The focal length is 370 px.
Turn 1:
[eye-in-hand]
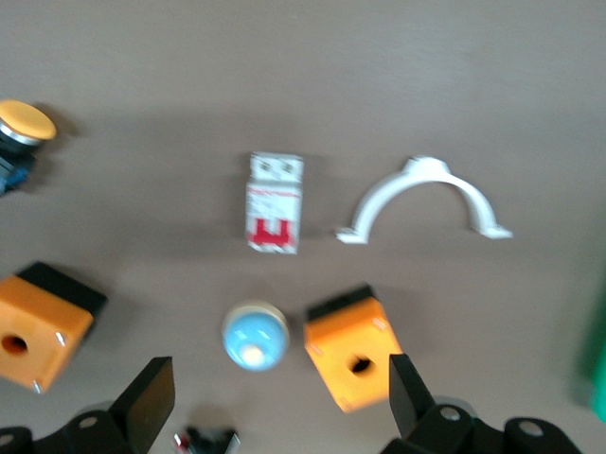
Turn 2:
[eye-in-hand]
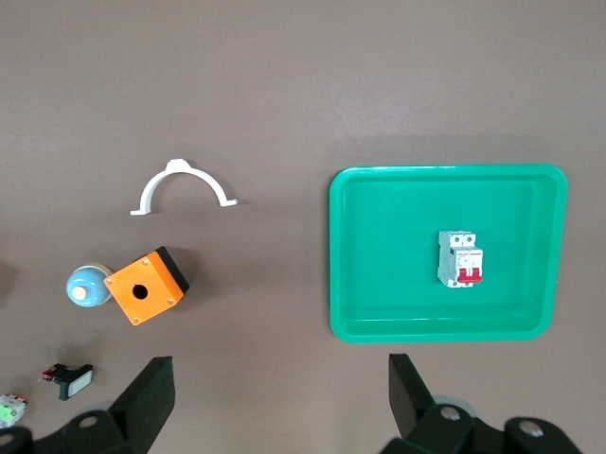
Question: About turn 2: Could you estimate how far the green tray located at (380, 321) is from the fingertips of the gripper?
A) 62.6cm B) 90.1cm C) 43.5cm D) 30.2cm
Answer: C

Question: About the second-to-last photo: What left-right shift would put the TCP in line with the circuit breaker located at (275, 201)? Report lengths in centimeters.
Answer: left: 1.0cm

